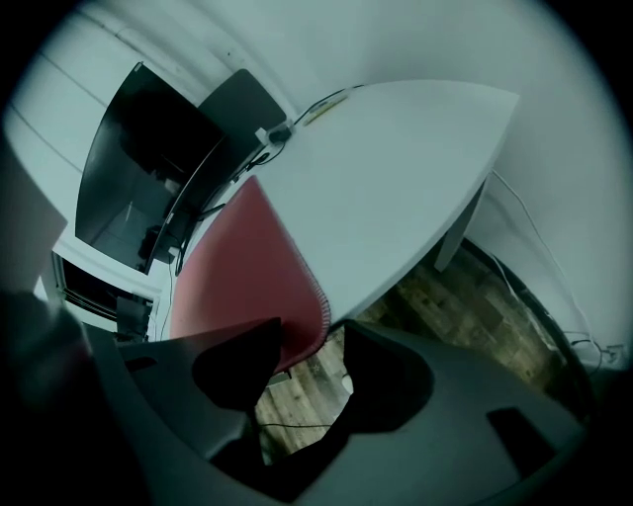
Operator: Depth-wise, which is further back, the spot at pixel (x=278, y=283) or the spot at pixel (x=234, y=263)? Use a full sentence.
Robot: Checking the spot at pixel (x=278, y=283) against the spot at pixel (x=234, y=263), the farther from the camera turns out to be the spot at pixel (x=234, y=263).
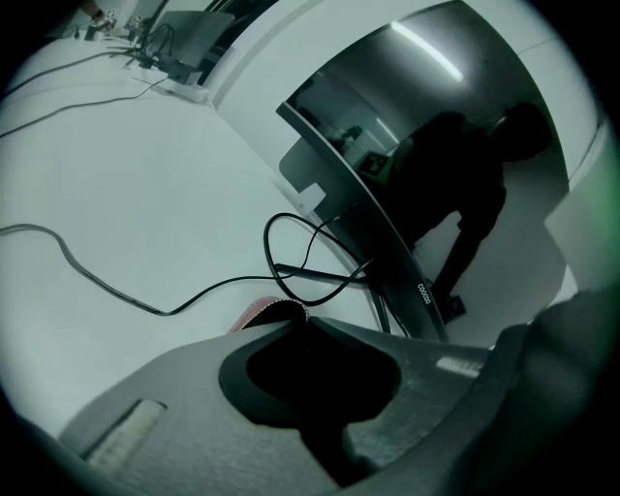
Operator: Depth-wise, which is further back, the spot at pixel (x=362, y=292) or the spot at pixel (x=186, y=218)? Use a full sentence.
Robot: Checking the spot at pixel (x=362, y=292) against the spot at pixel (x=186, y=218), the farther from the camera turns out to be the spot at pixel (x=362, y=292).
